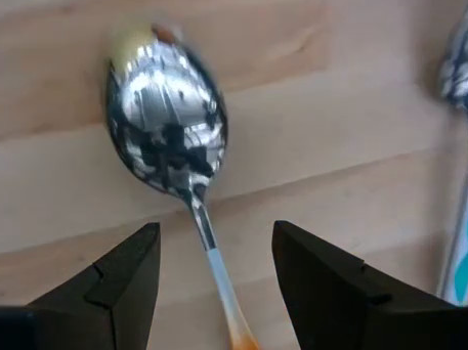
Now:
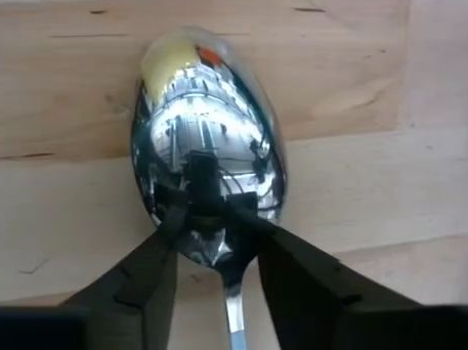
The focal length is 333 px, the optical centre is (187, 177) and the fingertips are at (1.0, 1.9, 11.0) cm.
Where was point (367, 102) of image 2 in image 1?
[298, 49]
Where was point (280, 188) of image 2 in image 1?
[225, 132]
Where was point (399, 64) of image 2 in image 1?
[322, 10]
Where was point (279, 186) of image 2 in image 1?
[224, 130]
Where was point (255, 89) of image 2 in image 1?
[203, 62]
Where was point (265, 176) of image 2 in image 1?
[215, 125]
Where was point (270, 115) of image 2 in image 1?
[215, 80]
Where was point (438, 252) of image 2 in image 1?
[390, 171]
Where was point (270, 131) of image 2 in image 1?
[216, 92]
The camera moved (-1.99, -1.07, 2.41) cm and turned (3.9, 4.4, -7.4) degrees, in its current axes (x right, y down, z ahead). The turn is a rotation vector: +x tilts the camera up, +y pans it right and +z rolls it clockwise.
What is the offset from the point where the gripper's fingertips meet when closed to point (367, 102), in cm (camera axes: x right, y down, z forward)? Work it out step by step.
Match in image 1: (298, 49)
Lens distortion: small
Corrected for the turn = (298, 49) rotated by (-3.9, -4.4, 7.4) degrees = (282, 90)
Parallax in x = 282 - 367 = -85 px
Pixels from centre = 282 - 187 = 95 px
Depth = (focal length × move right - pixels from centre × move ahead) / parallax = (333 × (-1.99) - 95 × 2.41) / (-85) = (-662.67 - 228.95) / (-85) = -891.62 / (-85) = 10.5 cm
Right of the camera = (x - centre x) × depth / focal length = (367 - 187) × 10.5 / 333 = 5.7 cm
Down from the camera = (y - centre y) × depth / focal length = (102 - 177) × 10.5 / 333 = -2.4 cm
From the fingertips = (right, down, depth) - fingertips = (5.7, -2.4, 10.5) - (1.0, 1.9, 11.0) = (4.7, -4.3, -0.5) cm
Between the fingers? no
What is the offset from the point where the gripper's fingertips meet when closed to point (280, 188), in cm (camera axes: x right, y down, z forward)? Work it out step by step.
Match in image 1: (225, 132)
Lens distortion: small
Corrected for the turn = (225, 132) rotated by (-3.9, -4.4, 7.4) degrees = (203, 159)
Parallax in x = 203 - 280 = -77 px
Pixels from centre = 203 - 187 = 16 px
Depth = (focal length × move right - pixels from centre × move ahead) / parallax = (333 × (-1.99) - 16 × 2.41) / (-77) = (-662.67 - 38.56) / (-77) = -701.23 / (-77) = 9.1 cm
Right of the camera = (x - centre x) × depth / focal length = (280 - 187) × 9.1 / 333 = 2.5 cm
Down from the camera = (y - centre y) × depth / focal length = (188 - 177) × 9.1 / 333 = 0.3 cm
From the fingertips = (right, down, depth) - fingertips = (2.5, 0.3, 9.1) - (1.0, 1.9, 11.0) = (1.5, -1.6, -1.9) cm
Between the fingers? no
